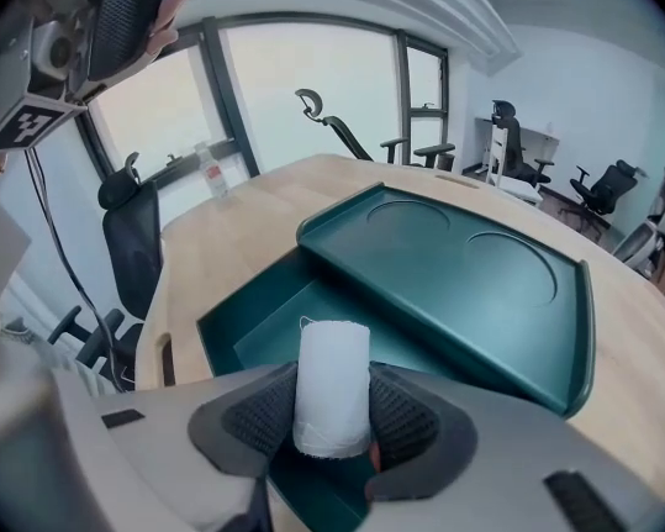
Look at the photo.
In camera coordinates, the spot at (209, 200) has a depth of 619 millimeters.
distance from the spot at (221, 346) to the box seen at (248, 326) is roughly 37 millimeters
Of the two, the spot at (221, 346) and the box seen at (248, 326), the farther is the box seen at (248, 326).
Straight-line distance, the spot at (342, 172) to the spot at (416, 159): 2111 millimeters.
The picture puts the spot at (339, 224) at a depth of 187 millimeters.
Measured from the camera, the spot at (342, 172) is 541 millimeters away.
Seen from the camera, of the spot at (416, 159) and the spot at (499, 231) the further one is the spot at (416, 159).
